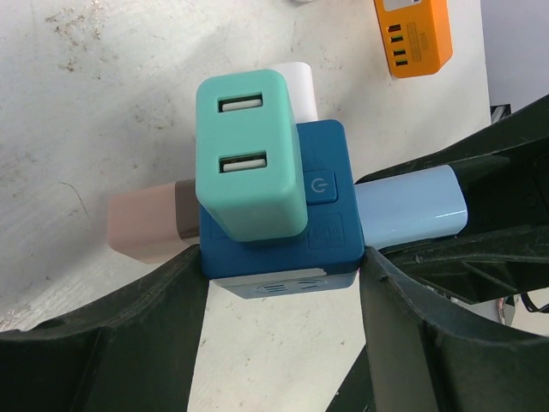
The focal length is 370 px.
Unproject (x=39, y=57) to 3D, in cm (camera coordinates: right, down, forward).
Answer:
(-9.7, -6.2, 16.0)

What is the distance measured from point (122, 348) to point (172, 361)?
0.108ft

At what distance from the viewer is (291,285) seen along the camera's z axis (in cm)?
15.0

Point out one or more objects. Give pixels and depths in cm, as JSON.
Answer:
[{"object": "teal plug", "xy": [252, 154], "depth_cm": 10.0}, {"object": "light blue plug", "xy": [409, 207], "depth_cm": 14.6}, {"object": "dark blue cube socket", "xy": [331, 225], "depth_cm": 13.2}]

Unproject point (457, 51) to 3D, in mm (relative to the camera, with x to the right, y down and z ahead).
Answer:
(235, -197, 462)

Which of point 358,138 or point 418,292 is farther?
point 358,138

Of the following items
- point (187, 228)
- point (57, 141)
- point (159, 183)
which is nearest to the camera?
point (187, 228)

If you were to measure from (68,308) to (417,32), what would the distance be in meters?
0.328

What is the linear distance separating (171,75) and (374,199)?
0.127 metres

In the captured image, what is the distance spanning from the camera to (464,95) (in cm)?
49.5

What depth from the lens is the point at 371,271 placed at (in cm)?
11.9

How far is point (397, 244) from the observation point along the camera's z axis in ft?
0.497

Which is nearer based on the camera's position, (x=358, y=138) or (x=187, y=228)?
(x=187, y=228)

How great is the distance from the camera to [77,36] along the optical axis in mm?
168

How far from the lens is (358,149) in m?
0.331

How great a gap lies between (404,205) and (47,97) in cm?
15.7

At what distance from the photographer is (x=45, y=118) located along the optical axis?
164 millimetres

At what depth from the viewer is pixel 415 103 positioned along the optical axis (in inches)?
15.68
